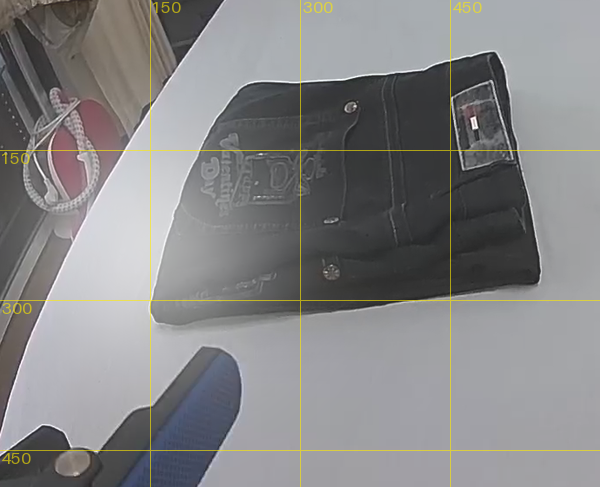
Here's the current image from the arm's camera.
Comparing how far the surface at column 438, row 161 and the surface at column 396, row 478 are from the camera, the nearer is the surface at column 396, row 478.
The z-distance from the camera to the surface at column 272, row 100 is 48.7cm.
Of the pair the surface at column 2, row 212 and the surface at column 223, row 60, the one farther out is the surface at column 2, row 212.
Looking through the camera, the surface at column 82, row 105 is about 145.4cm away.
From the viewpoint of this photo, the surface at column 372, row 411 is 28.6cm away.
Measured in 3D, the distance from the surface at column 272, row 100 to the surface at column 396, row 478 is 35.0cm.
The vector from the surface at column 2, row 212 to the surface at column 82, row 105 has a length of 44.4cm.
